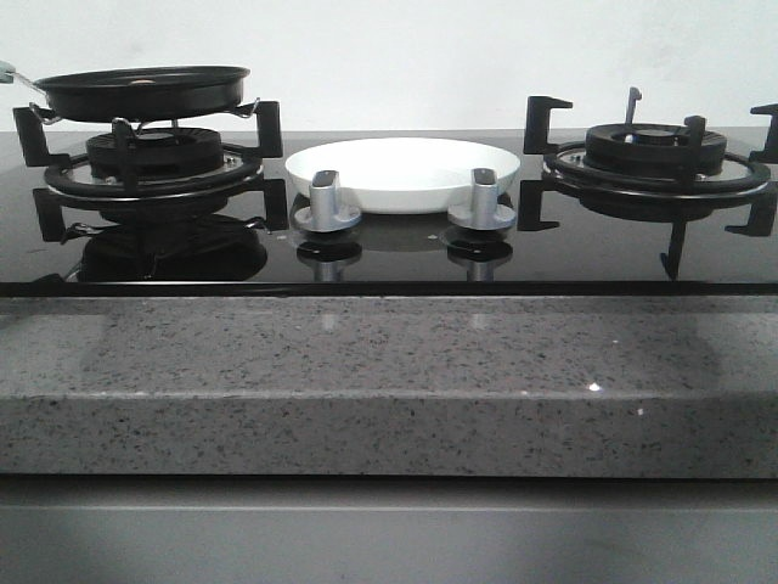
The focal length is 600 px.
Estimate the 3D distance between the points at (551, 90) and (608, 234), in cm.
21.3
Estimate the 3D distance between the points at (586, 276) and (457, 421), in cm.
67.3
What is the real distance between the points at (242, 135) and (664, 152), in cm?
53.2
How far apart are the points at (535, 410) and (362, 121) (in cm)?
62.0
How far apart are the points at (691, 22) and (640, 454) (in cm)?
69.0
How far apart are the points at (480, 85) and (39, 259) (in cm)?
66.7
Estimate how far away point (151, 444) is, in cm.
24.4
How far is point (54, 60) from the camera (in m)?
0.767
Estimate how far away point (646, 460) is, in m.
0.241
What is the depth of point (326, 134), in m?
0.789
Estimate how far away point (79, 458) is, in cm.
24.6
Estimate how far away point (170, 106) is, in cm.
44.0
